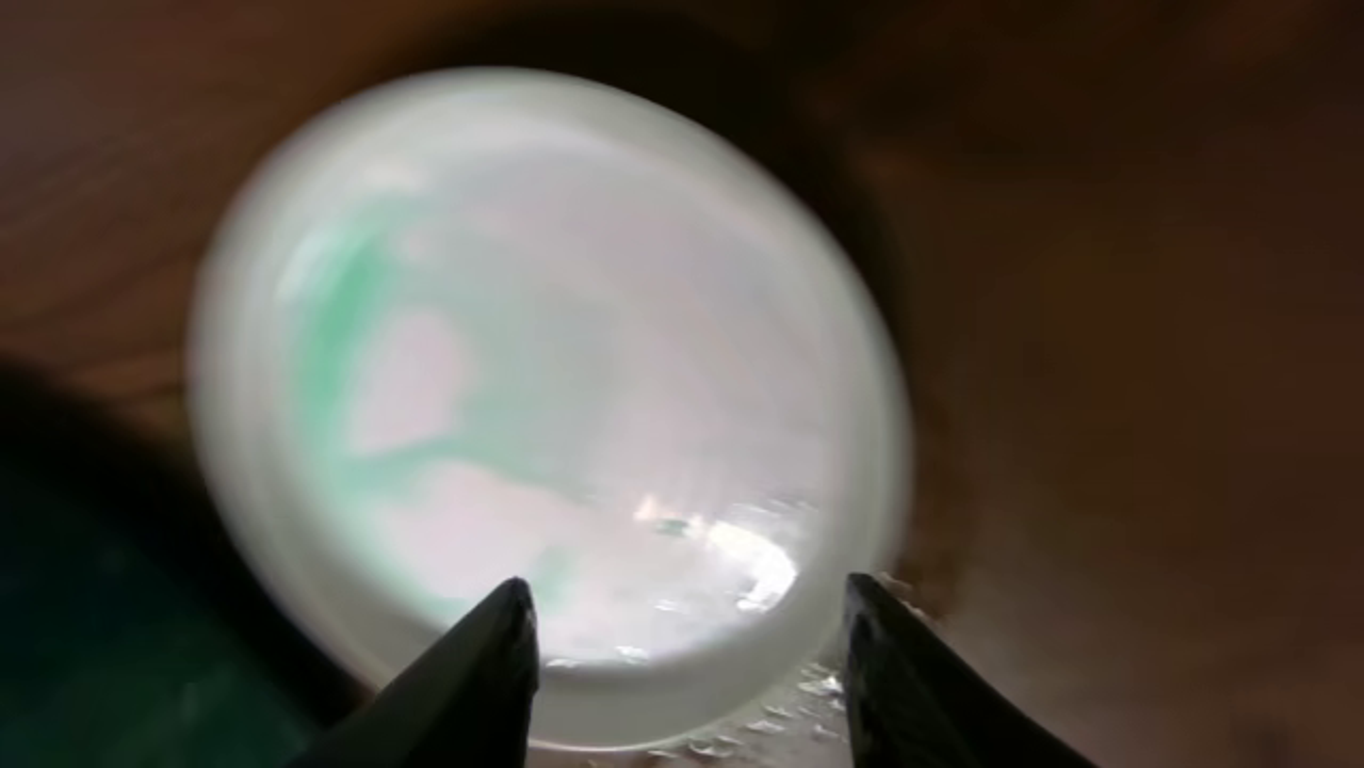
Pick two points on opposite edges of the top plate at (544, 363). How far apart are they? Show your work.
Physical size ≈ 21.8 cm
Opposite edges: (253, 177), (830, 639)
Apparent size = √((830 − 253)² + (639 − 177)²) = 739 px
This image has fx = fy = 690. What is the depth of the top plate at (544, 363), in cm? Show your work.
Distance = focal length × physical size / apparent size = 690 × 21.8 / 739 = 20.4 cm
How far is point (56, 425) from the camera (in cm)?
24.2
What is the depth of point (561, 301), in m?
0.19
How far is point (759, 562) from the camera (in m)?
0.20
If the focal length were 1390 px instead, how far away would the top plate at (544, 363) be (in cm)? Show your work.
Distance = focal length × physical size / apparent size = 1390 × 21.8 / 739 = 41.0 cm
